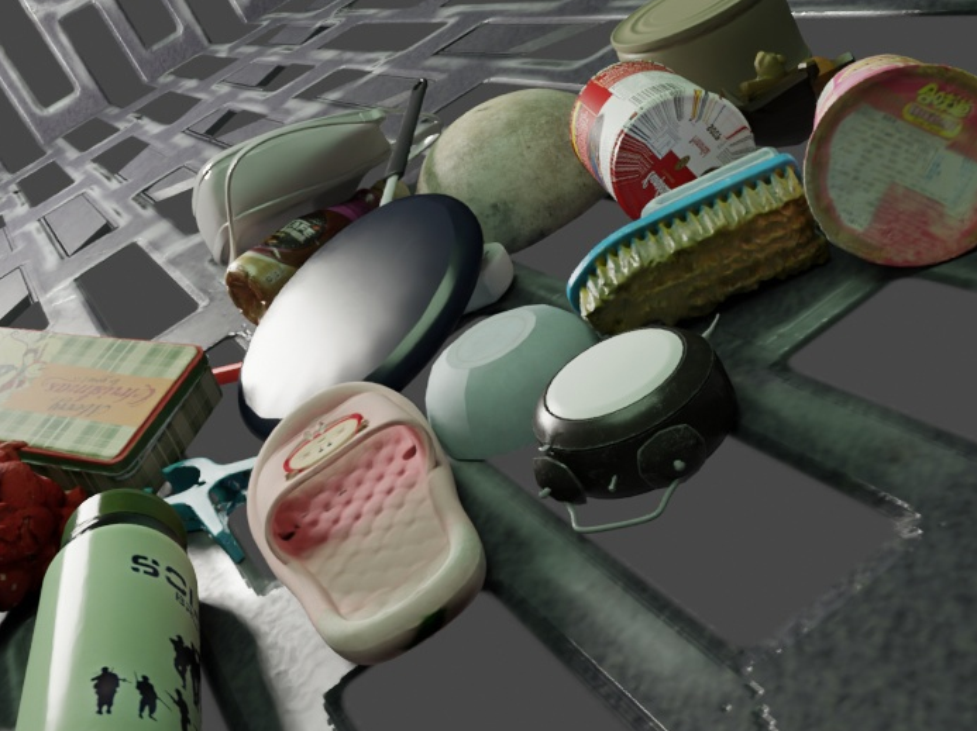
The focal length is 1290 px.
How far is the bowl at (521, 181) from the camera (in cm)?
94.2
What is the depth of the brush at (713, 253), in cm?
68.8
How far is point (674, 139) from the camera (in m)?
0.757
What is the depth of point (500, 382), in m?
0.669
